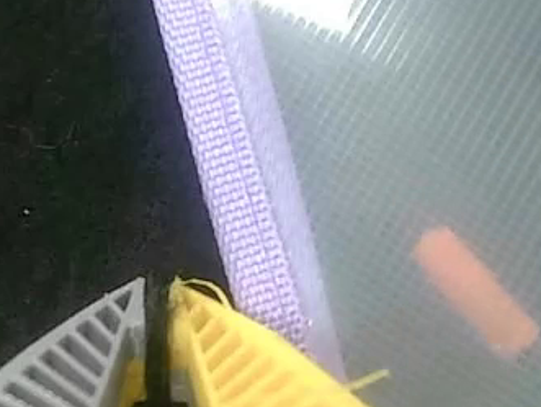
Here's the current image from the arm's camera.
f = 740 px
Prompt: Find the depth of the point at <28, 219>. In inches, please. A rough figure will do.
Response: Close to 6in.

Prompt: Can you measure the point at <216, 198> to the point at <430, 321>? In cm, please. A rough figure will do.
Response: roughly 5cm

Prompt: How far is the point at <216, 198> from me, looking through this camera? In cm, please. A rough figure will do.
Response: Roughly 14cm.

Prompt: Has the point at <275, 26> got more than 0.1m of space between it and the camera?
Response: Yes

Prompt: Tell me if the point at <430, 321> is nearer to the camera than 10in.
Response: Yes

